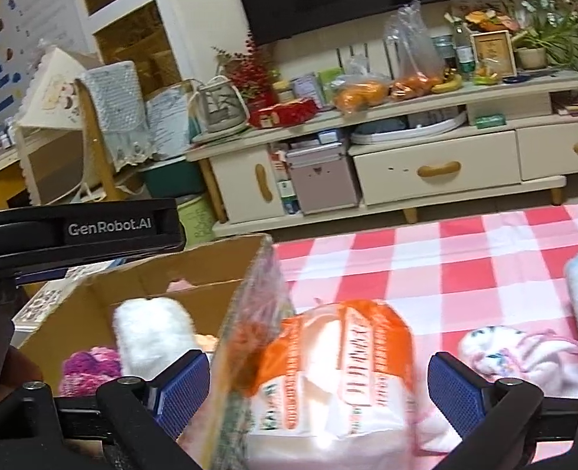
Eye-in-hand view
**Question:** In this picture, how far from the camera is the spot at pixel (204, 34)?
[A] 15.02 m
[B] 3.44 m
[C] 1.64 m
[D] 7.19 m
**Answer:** [C]

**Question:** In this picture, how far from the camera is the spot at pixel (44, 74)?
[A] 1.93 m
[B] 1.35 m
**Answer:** [B]

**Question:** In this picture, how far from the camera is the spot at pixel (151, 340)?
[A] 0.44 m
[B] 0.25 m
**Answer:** [B]

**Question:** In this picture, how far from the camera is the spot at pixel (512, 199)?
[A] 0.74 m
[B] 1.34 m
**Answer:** [B]

